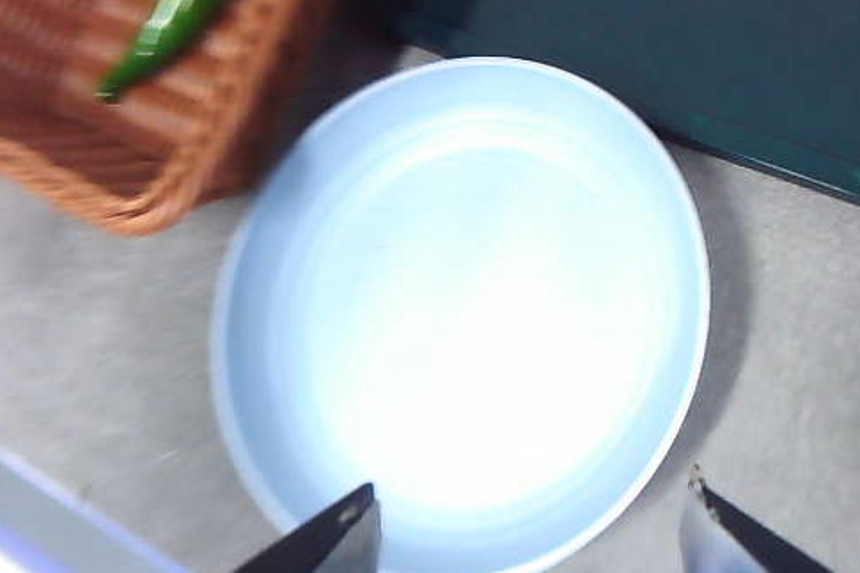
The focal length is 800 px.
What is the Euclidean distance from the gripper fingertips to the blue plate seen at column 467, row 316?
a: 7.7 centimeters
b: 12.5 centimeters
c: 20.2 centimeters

c

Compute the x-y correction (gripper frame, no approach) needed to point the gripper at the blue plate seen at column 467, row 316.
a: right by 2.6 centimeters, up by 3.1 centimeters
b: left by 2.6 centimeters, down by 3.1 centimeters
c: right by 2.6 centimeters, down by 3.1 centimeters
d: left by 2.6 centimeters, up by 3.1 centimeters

b

